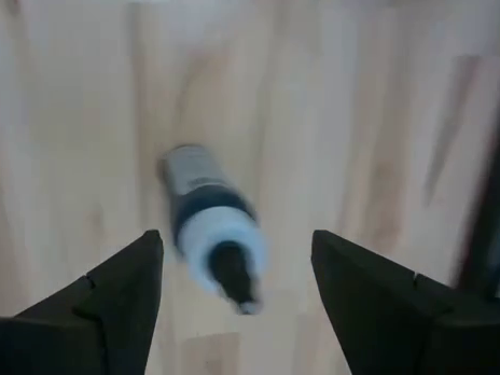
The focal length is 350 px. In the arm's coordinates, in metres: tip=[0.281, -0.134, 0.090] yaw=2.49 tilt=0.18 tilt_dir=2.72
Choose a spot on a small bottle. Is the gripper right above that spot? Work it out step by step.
Small bottle: pixel (217, 234)
Spot straight below the gripper: (234, 237)
Error right in the image ≈ -0.006 m
Error up in the image ≈ 0.002 m
Image right, in the arm's axes = (cos(yaw), sin(yaw)) = (cos(2.49), sin(2.49)) = (-0.795, 0.606)
Image up, in the arm's axes = (-sin(yaw), cos(yaw)) = (-0.606, -0.795)
Move = error right · image right + error up · image up = -0.006 · (-0.795, 0.606) + 0.002 · (-0.606, -0.795) = (0.004, -0.005) m
Goal = tip + move = (0.281, -0.134) + (0.004, -0.005) = (0.285, -0.139) m
Distance to move = √(0.004² + (-0.005)²) = 0.006 m
Lined up (within 0.02 m)? 0.006 < 0.02, so yes
